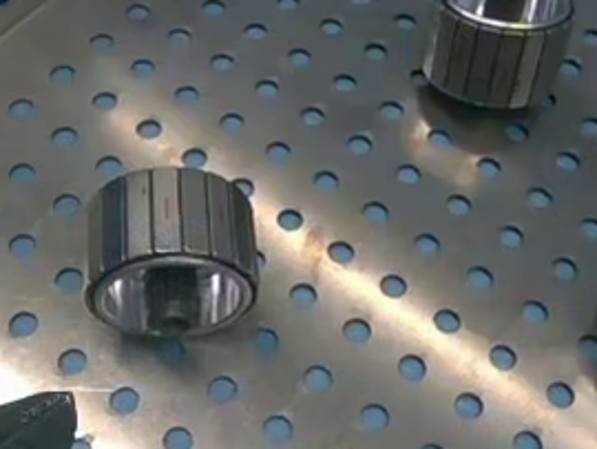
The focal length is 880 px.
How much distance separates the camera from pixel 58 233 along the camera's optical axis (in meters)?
0.213

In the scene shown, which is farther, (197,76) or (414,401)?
(197,76)

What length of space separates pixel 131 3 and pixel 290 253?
93 millimetres

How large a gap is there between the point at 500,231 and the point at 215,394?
8.7 centimetres

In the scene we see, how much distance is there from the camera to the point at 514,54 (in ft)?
0.768

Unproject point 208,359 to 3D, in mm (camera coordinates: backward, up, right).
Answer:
(-199, -31, -21)

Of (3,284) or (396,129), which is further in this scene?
(396,129)

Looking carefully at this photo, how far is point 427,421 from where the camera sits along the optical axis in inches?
7.75

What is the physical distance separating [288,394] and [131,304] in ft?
0.134

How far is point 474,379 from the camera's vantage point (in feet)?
0.671

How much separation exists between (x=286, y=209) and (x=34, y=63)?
8.1 cm

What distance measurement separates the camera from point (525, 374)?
0.678ft

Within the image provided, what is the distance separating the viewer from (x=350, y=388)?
0.654ft

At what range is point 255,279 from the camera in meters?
0.185

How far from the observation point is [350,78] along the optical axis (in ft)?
0.832

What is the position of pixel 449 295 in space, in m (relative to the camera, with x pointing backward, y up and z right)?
(-0.216, -0.018, 0.037)

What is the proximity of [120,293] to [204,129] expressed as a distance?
2.43 inches

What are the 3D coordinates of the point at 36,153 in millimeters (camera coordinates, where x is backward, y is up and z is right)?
(-225, 18, -67)

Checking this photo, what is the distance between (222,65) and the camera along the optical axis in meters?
0.250
